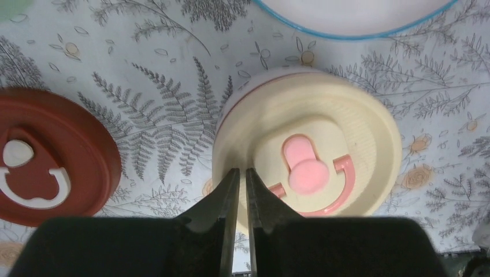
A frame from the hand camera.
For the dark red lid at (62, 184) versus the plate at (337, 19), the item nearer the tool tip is the plate.
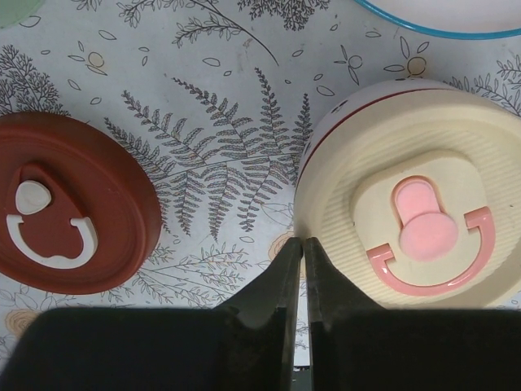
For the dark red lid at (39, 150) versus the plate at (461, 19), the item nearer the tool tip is the plate.
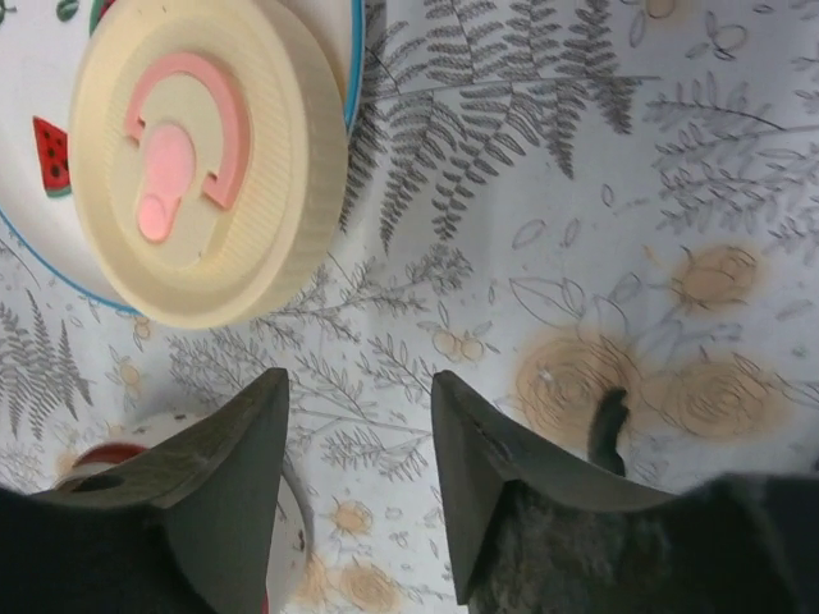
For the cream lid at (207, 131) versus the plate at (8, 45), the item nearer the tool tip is the cream lid.
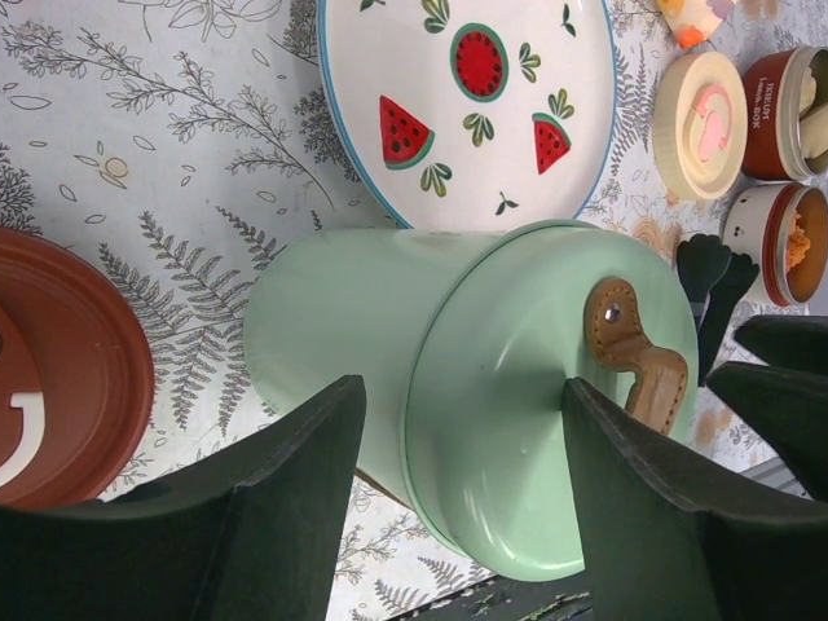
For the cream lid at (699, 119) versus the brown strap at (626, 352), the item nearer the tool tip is the brown strap.
